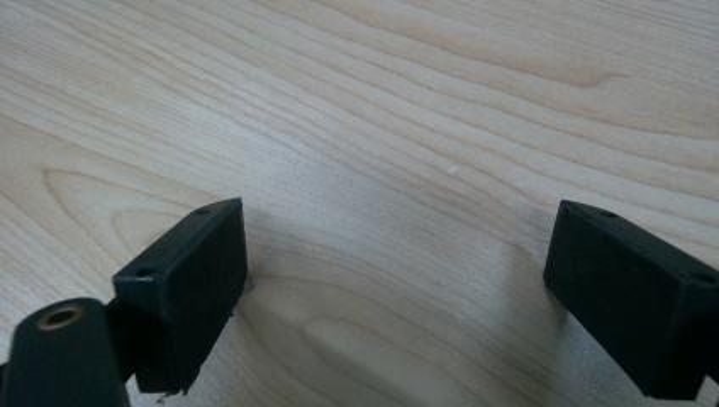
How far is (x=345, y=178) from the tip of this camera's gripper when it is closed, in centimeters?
2.0

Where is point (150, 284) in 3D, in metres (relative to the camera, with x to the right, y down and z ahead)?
(-0.033, 0.013, 0.058)

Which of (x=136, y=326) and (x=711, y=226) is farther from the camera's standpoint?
(x=711, y=226)

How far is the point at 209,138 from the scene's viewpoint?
0.406 feet

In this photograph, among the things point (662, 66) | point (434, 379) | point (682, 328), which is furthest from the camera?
point (662, 66)

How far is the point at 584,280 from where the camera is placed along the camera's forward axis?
0.077 metres

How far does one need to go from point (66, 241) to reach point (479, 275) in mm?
119

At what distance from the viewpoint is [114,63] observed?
0.140m

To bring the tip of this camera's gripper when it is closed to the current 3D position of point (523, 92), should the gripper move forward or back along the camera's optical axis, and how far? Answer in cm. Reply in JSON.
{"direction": "forward", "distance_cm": 2.1}

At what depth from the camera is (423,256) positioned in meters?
0.105

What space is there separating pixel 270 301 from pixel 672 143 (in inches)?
5.51

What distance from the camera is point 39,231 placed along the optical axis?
0.108m

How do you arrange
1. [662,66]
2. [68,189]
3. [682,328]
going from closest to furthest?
[682,328] → [68,189] → [662,66]

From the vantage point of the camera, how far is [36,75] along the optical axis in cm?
13.7

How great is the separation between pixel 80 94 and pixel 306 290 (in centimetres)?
11.2

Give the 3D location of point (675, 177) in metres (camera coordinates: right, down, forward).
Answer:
(0.102, -0.008, 0.118)

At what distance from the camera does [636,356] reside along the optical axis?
65 mm

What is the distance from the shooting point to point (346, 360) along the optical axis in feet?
0.305

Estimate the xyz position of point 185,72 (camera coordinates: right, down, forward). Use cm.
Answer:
(-6.5, -4.9, 13.8)

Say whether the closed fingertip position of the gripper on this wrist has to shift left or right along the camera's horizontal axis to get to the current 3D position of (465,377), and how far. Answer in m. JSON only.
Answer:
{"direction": "right", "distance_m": 0.018}

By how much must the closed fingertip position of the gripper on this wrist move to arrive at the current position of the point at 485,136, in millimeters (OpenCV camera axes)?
(34, -29, 12)

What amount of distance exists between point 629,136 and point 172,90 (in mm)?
162

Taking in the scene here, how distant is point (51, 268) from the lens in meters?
0.103

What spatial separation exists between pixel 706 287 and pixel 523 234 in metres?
0.053

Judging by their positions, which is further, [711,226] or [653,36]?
[653,36]

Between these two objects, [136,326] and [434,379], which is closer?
[136,326]

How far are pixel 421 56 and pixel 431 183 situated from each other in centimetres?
5.6
